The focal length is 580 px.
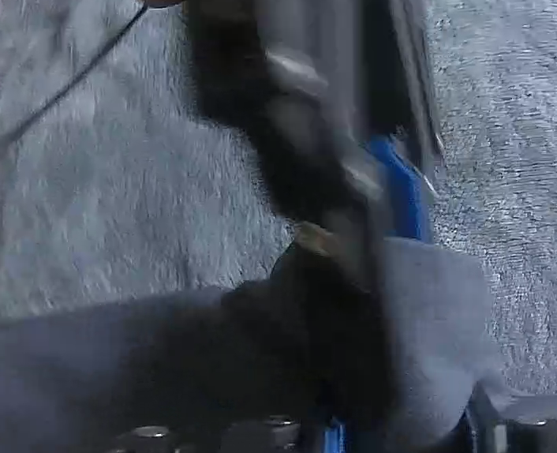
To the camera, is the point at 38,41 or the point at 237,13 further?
the point at 38,41

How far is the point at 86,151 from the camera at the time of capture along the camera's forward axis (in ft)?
1.07

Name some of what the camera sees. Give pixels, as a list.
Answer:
- cable (38,114)
- garment (54,383)

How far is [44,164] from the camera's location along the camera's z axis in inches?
13.08

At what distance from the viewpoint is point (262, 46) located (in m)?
0.11

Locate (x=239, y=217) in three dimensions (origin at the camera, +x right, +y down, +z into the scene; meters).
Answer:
(-0.019, -0.004, 0.286)

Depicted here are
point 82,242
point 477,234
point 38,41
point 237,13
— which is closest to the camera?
point 237,13

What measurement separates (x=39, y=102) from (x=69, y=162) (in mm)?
62

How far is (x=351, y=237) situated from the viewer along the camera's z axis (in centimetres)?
12.3

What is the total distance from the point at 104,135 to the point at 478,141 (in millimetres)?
207

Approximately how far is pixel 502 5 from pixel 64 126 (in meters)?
0.27

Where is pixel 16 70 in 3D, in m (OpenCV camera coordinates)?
(-0.191, -0.109, 0.379)

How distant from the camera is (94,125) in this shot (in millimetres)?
333

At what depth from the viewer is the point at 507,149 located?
0.27 metres

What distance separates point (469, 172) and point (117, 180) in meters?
0.18

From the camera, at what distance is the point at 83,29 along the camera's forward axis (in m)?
0.38

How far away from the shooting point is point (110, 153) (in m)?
0.32
